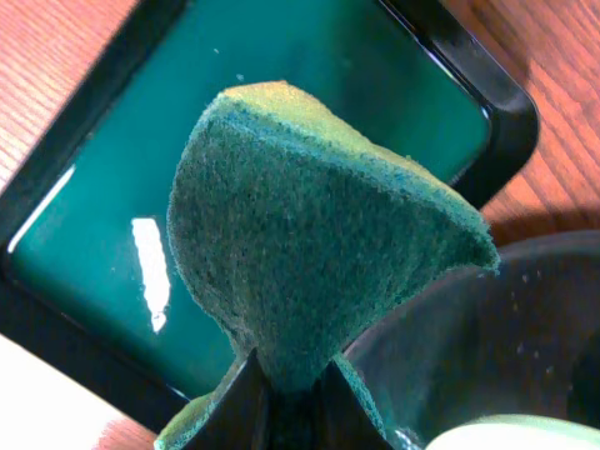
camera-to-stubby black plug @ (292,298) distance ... not in the image
the spot at pixel (188,115) depth from viewpoint ... 22.5 cm
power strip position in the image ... power strip not visible
